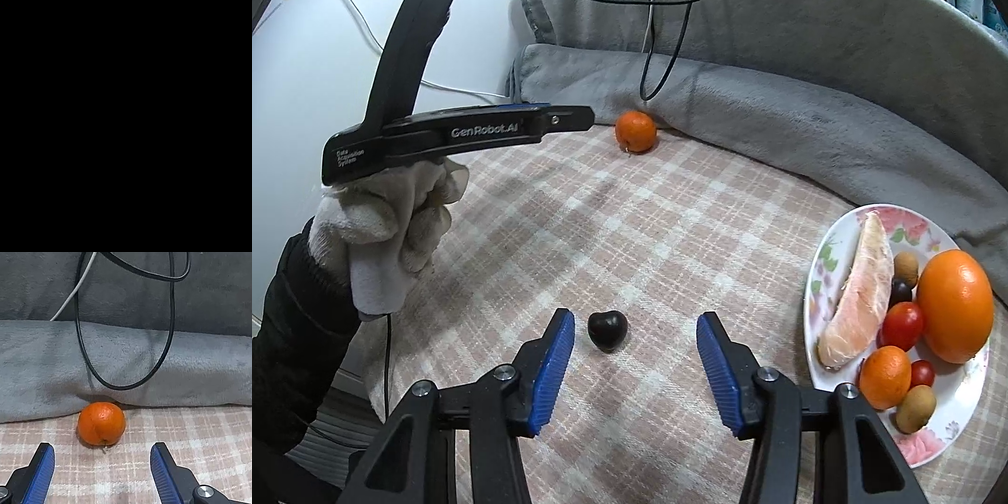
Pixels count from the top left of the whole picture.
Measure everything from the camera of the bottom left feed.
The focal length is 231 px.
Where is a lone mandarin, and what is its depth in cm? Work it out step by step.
Position in the image: (102, 423)
Edges: (77, 424), (126, 424)
Size in pixels = 126 - 77 = 49 px
Actual size ≈ 4.1 cm
Distance = focal length × actual size / size in pixels = 231 × 4.1 / 49 = 19.3 cm
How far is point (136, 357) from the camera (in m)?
0.207
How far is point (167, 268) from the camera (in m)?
0.190
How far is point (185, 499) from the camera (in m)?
0.073
